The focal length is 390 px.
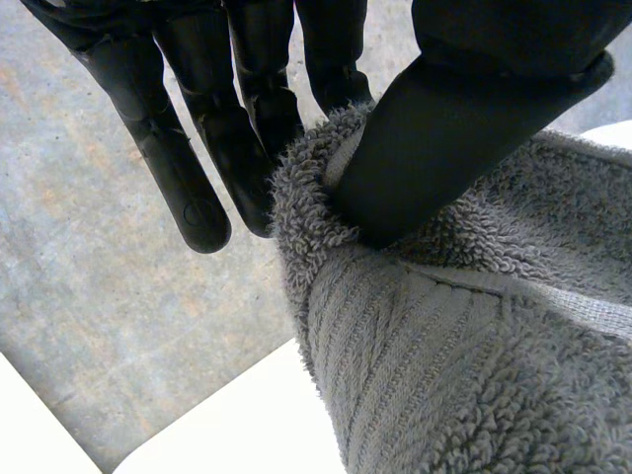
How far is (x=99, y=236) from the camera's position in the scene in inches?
23.98

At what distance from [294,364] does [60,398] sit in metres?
0.370

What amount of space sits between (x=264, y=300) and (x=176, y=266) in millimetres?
164

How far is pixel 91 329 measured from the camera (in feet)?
2.007

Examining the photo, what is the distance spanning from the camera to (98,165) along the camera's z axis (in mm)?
604

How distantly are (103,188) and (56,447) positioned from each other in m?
0.386

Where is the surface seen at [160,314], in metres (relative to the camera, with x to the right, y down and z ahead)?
(-0.261, 0.124, 0.645)

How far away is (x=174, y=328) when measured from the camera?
653mm

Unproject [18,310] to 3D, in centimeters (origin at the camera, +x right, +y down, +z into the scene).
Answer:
(-45.0, 10.6, 57.8)

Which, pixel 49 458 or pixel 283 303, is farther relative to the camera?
pixel 283 303

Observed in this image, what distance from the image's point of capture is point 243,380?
66.3cm

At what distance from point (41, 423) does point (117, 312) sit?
7.03 inches

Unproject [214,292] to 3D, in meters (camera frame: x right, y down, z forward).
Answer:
(-0.177, 0.091, 0.672)

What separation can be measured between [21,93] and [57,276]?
27.7 centimetres

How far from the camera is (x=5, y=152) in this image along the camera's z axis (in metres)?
0.564

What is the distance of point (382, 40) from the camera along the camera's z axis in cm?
75.1

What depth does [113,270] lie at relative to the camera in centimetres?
61.8

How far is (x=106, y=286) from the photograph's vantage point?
61.6 cm

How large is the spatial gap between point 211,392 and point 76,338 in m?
0.236
